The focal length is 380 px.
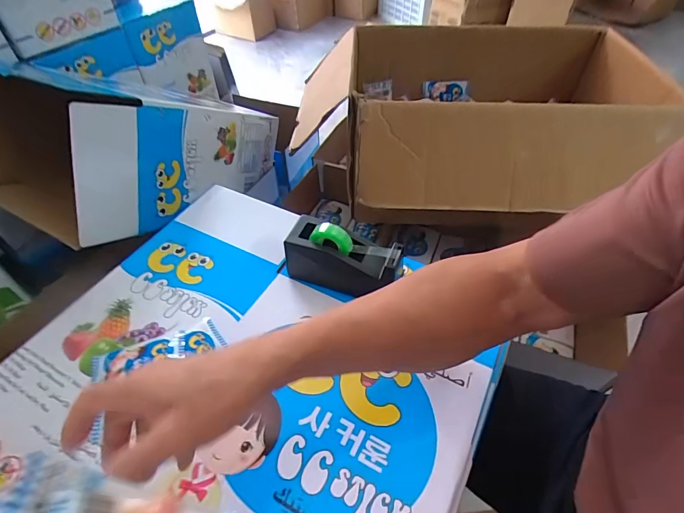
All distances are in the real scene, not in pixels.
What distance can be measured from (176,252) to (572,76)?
2.970ft

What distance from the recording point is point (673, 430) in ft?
0.764

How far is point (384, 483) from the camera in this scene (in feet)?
1.186

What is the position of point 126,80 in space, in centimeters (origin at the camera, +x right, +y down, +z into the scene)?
(-51.6, -42.2, 91.5)

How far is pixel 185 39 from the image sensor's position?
3.289 feet

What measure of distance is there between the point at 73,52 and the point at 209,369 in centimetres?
89.3

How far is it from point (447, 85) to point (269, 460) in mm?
838

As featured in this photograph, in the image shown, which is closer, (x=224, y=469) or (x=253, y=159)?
(x=224, y=469)

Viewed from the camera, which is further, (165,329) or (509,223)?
(509,223)

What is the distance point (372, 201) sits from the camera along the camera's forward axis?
0.618 metres

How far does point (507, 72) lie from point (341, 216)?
51.0 centimetres

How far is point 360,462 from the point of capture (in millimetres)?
373

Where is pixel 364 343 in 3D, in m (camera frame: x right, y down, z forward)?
(0.018, 0.070, 0.306)

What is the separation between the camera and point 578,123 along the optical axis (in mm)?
564

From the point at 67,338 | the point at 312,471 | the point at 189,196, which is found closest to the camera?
the point at 312,471

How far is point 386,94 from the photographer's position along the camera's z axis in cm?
91.0

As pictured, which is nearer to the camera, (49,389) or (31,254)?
(49,389)

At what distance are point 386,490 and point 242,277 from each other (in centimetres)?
30.8

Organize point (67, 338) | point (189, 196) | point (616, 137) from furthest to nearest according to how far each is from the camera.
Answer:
point (189, 196) → point (616, 137) → point (67, 338)

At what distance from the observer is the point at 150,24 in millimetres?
927

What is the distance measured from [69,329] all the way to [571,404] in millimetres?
633

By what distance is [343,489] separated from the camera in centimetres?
35.8

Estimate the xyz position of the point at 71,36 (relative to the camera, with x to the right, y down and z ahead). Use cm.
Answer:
(-57.2, -46.4, 80.7)
